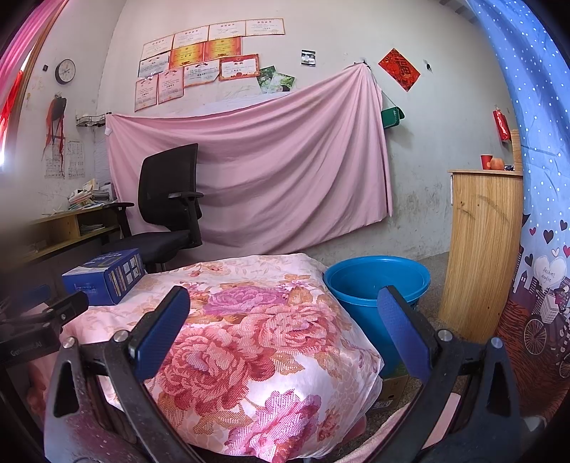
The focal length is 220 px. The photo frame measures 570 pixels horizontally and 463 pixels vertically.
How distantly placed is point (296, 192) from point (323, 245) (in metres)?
0.404

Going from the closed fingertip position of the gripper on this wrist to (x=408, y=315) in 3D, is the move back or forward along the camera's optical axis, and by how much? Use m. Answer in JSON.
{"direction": "back", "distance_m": 0.055}

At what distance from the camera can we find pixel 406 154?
4.536ft

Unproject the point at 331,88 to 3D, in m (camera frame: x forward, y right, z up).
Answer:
(1.225, 0.335, 0.923)

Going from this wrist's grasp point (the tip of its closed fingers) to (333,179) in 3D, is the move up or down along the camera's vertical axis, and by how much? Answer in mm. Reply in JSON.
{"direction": "up", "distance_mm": 325}

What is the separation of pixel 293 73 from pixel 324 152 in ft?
2.018

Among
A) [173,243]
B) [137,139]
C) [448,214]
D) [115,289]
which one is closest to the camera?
[115,289]

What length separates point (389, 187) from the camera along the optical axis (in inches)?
52.18

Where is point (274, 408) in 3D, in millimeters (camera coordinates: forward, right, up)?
(138, -6, -155)

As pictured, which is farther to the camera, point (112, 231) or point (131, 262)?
point (112, 231)

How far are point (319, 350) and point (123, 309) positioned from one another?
0.349 m

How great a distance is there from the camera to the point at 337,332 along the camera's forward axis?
10.33 inches

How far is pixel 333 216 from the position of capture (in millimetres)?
1338

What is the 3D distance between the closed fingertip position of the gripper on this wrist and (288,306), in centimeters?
22.2

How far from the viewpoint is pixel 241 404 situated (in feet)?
0.462

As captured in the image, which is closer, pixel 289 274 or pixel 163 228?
pixel 289 274

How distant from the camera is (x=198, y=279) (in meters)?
0.468

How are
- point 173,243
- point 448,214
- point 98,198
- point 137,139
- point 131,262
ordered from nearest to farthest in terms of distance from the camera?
point 131,262
point 173,243
point 98,198
point 137,139
point 448,214

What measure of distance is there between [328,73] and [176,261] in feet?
5.418

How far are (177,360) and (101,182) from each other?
63.31 inches

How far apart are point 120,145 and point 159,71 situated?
2.058 ft

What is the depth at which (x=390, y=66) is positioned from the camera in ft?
4.087

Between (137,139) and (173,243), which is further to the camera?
(137,139)

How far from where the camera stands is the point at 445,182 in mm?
1448

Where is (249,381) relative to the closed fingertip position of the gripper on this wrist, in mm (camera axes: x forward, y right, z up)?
(34, -31, -107)

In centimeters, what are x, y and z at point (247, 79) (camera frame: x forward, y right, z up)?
(121.2, -22.9, 98.3)

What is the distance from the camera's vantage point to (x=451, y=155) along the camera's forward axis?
1411 millimetres
